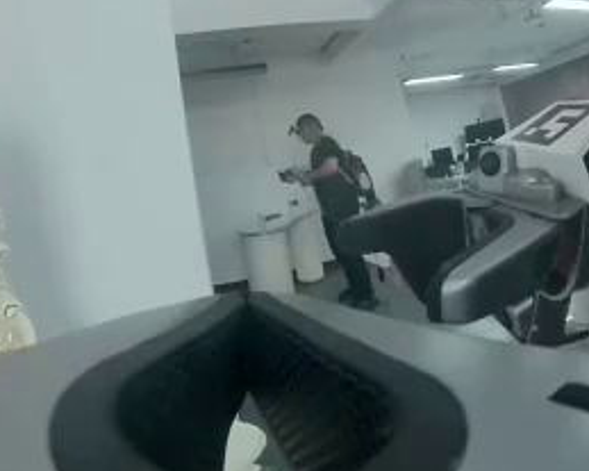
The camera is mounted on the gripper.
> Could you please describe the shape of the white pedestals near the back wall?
They have rounded, roughly cylindrical columns.
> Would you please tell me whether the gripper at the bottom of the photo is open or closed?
Its tips look closed together.
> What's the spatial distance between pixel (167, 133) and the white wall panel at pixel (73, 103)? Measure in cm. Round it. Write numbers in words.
twenty-nine centimetres
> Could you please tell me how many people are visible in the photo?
One person.
